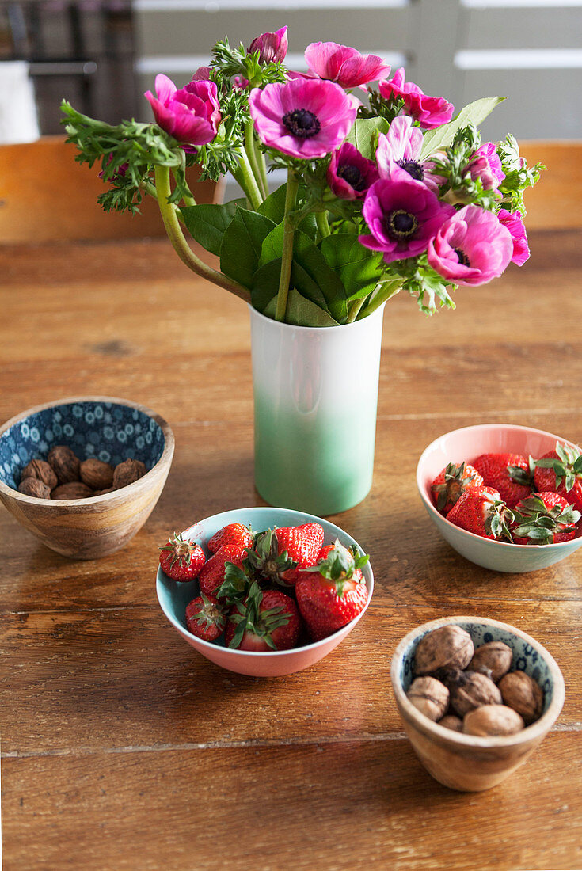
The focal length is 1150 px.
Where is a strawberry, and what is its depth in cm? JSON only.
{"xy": [332, 591], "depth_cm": 69.4}
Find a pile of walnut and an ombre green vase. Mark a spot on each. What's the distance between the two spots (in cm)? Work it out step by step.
Pile of walnut: pixel (472, 686), depth ≈ 65.0 cm
Ombre green vase: pixel (314, 412), depth ≈ 83.5 cm
Gap across the image ≈ 17.9 cm
Depth gap = 83.5 - 65.0 = 18.5 cm
Straight-line distance = √(gap across the image² + depth gap²) = √(17.9² + 18.5²) = 25.7 cm
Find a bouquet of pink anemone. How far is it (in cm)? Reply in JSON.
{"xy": [335, 191], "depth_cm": 69.3}
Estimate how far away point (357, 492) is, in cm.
89.0
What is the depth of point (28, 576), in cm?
82.7
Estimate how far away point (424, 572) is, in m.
0.83
